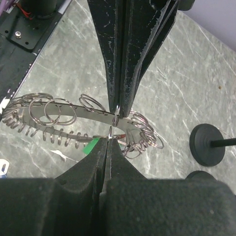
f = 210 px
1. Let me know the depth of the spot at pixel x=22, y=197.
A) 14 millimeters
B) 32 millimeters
B
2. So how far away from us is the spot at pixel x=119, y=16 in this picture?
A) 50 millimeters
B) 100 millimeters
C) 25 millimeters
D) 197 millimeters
B
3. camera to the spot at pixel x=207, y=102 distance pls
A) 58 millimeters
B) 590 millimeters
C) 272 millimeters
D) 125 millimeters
B
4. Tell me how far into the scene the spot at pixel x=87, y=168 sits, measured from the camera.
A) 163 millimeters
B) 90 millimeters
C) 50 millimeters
B
